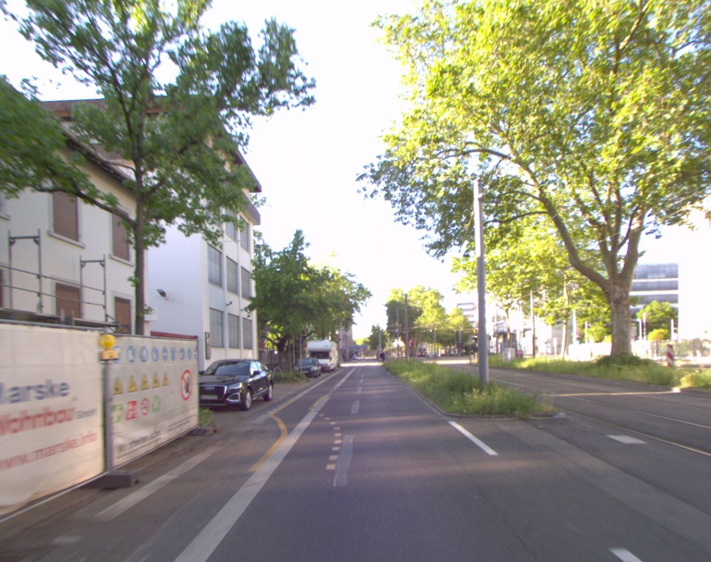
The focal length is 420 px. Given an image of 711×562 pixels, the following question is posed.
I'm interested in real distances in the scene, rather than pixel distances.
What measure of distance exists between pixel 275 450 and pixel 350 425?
2.61 metres

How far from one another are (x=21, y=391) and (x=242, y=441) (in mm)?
4844

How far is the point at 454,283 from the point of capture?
44687mm

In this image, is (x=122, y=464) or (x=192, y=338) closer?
(x=122, y=464)

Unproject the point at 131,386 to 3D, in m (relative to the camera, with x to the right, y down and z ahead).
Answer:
(-3.18, 1.49, 5.85)

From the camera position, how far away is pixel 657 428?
8108 mm

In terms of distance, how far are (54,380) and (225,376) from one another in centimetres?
998

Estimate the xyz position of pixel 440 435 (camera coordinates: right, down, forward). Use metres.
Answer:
(1.67, 3.01, 7.90)

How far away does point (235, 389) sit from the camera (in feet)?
38.6

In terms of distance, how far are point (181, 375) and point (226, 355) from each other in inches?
759

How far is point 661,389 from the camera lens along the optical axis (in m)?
14.2

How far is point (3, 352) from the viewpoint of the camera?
12.7 feet

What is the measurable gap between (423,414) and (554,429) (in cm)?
336

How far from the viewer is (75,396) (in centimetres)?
466

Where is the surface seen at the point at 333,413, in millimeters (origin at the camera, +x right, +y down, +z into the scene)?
(-619, 3714, 11467)

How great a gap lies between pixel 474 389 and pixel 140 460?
8567 millimetres

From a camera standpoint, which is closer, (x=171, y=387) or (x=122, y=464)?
(x=122, y=464)

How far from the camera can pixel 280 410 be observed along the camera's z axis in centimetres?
1262

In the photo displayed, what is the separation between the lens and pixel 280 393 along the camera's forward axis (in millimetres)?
18377

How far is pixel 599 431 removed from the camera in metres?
8.06

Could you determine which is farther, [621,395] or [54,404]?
[621,395]

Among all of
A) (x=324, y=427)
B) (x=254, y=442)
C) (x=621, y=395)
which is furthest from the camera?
(x=621, y=395)

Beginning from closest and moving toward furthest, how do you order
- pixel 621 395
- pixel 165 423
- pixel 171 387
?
pixel 165 423, pixel 171 387, pixel 621 395
